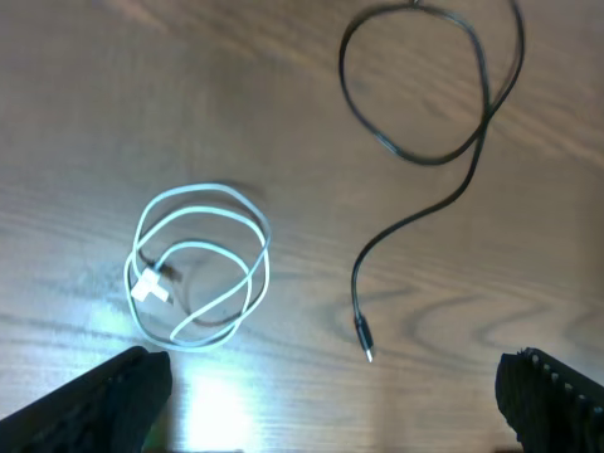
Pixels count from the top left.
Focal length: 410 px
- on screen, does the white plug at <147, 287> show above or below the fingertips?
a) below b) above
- b) above
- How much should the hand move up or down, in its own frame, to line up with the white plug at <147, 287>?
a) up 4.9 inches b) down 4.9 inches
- b) down 4.9 inches
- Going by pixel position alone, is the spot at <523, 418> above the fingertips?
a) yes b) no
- b) no
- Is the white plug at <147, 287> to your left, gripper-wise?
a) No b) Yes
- b) Yes
